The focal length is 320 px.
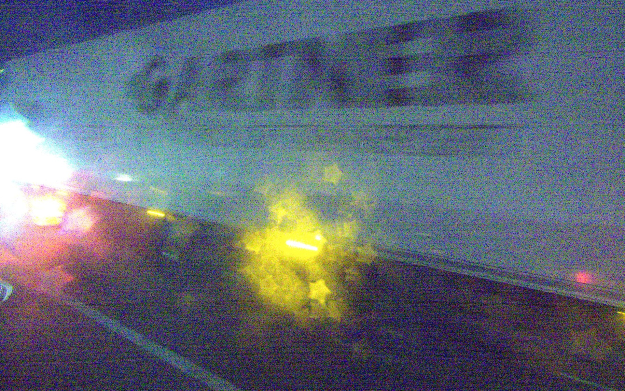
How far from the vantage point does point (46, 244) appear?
6574 mm

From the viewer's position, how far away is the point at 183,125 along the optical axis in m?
4.77

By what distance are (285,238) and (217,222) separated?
1.12 metres

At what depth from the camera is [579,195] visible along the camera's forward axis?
2477 mm

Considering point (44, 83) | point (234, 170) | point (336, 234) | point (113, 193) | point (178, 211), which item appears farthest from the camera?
point (44, 83)

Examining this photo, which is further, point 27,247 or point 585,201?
point 27,247

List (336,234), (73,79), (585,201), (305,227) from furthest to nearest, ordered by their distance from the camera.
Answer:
(73,79) → (305,227) → (336,234) → (585,201)

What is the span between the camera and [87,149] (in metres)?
6.00

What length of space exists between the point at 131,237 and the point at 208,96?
8.93 ft

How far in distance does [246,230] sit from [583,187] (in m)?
3.33

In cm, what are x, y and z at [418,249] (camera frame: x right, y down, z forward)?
(97, 40, 297)

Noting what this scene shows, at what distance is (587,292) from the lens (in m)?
2.37

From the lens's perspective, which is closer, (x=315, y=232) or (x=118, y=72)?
(x=315, y=232)

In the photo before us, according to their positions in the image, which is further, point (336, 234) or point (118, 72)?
point (118, 72)

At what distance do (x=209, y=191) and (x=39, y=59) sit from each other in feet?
21.5

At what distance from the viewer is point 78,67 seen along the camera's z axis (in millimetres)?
6428

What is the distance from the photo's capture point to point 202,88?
4.60 m

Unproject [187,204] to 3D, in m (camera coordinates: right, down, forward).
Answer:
(-1.82, 0.01, 4.65)

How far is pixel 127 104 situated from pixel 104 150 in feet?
3.22

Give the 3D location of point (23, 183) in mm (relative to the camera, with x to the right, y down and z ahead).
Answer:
(-6739, -468, 7464)

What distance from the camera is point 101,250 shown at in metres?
6.38

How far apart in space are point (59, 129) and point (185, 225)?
4.45m

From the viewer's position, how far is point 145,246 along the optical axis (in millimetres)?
5147
